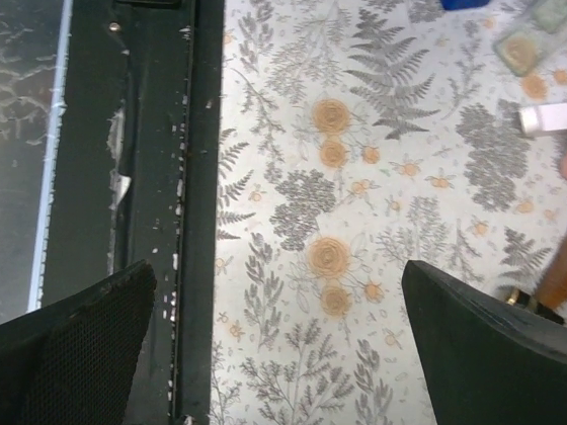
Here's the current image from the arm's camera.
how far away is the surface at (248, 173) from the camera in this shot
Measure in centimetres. Roughly 43.4 centimetres from the viewpoint.
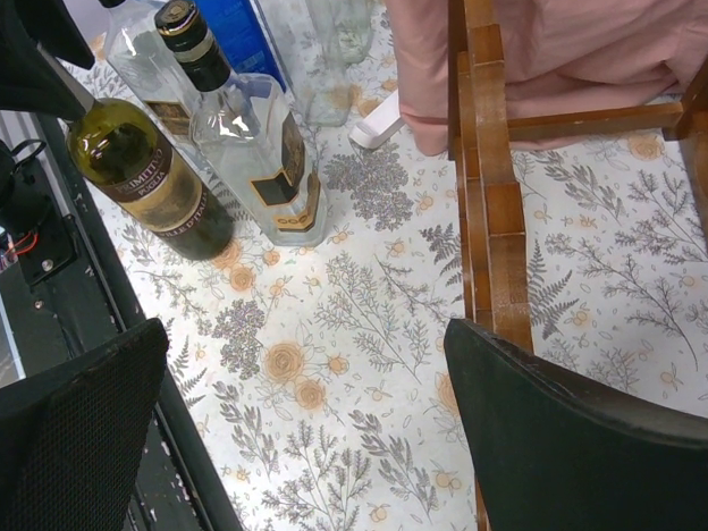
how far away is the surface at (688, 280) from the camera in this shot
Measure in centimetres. Roughly 45.3 centimetres from the viewpoint.
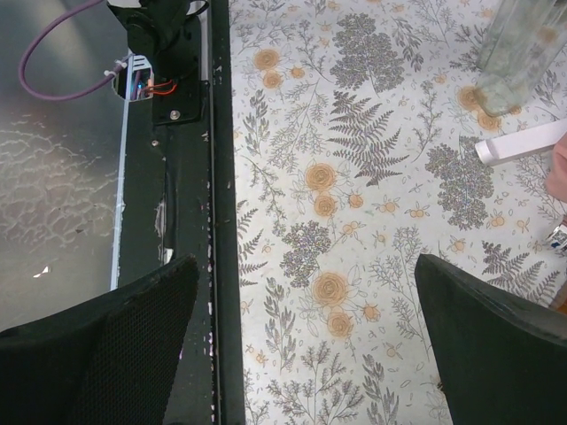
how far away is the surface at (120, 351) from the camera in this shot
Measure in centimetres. Roughly 9.2 centimetres from the viewpoint.
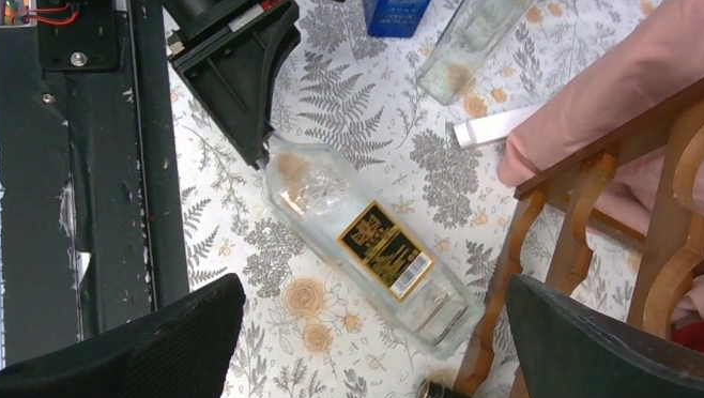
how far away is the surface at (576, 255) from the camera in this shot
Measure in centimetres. Roughly 36.8 centimetres from the viewpoint.
